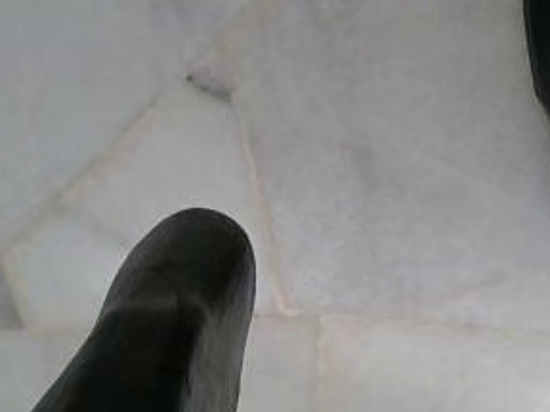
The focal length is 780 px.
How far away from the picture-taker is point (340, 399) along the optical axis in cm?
56.1

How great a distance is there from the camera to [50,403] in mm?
67

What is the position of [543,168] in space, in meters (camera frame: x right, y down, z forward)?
(0.178, -0.024, 0.498)

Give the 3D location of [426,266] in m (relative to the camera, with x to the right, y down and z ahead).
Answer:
(0.106, 0.042, 0.529)

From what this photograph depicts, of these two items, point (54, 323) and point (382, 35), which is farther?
point (54, 323)

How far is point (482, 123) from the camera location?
500 mm

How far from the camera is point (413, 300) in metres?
0.535

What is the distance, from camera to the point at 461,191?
513 mm

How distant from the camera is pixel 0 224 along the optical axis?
1.946 ft

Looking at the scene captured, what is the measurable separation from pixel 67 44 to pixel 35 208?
0.397 ft

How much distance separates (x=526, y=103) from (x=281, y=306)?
22.0 cm

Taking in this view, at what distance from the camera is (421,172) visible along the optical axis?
1.694 feet

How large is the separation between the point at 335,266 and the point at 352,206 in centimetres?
4.4

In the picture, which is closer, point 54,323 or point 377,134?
point 377,134

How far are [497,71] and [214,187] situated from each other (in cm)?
20.8

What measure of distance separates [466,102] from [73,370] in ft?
1.511

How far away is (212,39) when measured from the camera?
0.528m

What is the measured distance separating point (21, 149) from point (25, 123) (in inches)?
0.77

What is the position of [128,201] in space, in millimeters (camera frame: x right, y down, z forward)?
(-101, -2, 567)

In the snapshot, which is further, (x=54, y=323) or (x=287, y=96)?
(x=54, y=323)

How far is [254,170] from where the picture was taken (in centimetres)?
54.1
